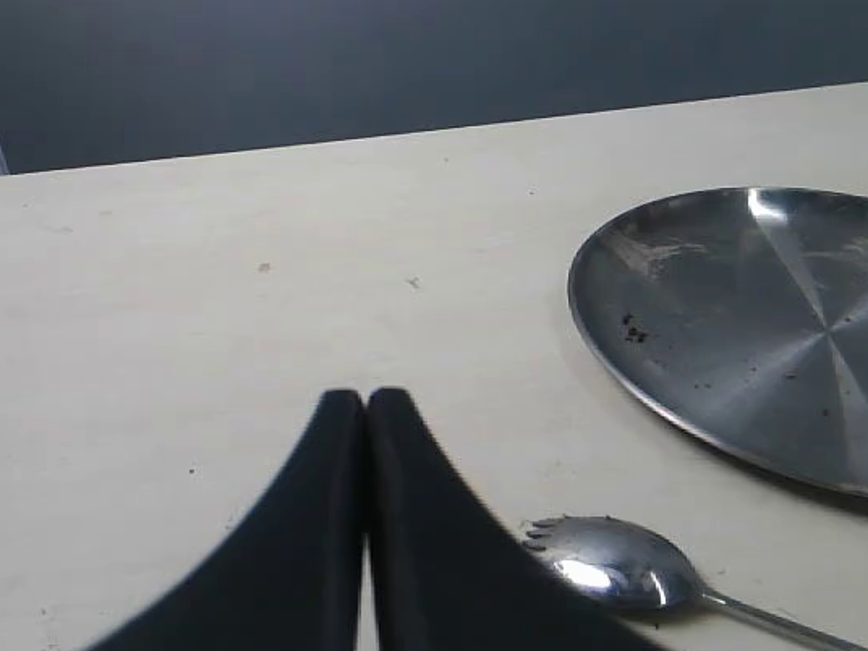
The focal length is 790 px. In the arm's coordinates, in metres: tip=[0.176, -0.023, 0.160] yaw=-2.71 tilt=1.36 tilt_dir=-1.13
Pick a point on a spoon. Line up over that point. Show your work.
Spoon: pixel (622, 562)
Going straight down, the gripper lands: below the picture
Gap right in the picture ~ 0.091 m
Gap up in the picture ~ 0.104 m
Picture right, in the arm's axes = (cos(yaw), sin(yaw)) = (cos(-2.71), sin(-2.71)) = (-0.908, -0.418)
Picture up, in the arm's axes = (-sin(yaw), cos(yaw)) = (0.418, -0.908)
Move = gap right * picture right + gap up * picture up = 0.091 * (-0.908, -0.418) + 0.104 * (0.418, -0.908) = (-0.039, -0.132) m
Goal = tip + move = (0.176, -0.023) + (-0.039, -0.132) = (0.137, -0.155) m
Distance to move = sqrt((-0.039)**2 + (-0.132)**2) = 0.138 m
Lined up before moving (within 0.02 m)? 0.138 >= 0.02, so no
